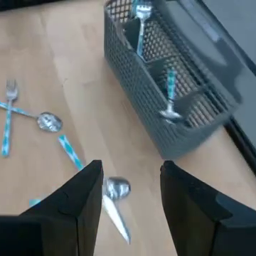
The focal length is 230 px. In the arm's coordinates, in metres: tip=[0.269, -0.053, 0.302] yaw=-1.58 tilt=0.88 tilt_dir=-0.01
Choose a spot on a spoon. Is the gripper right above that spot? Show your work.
Spoon: pixel (114, 188)
Spot straight below the gripper: (117, 235)
Gap right in the picture ≈ -0.005 m
Gap up in the picture ≈ 0.077 m
Picture right, in the arm's axes = (cos(yaw), sin(yaw)) = (cos(-1.58), sin(-1.58)) = (-0.009, -1.000)
Picture up, in the arm's axes = (-sin(yaw), cos(yaw)) = (1.000, -0.009)
Move = gap right × picture right + gap up × picture up = -0.005 × (-0.009, -1.000) + 0.077 × (1.000, -0.009) = (0.077, 0.004) m
Goal = tip + move = (0.269, -0.053) + (0.077, 0.004) = (0.346, -0.049) m
Distance to move = √(0.077² + 0.004²) = 0.077 m
Lined up (within 0.02 m)? 0.077 ≥ 0.02, so no
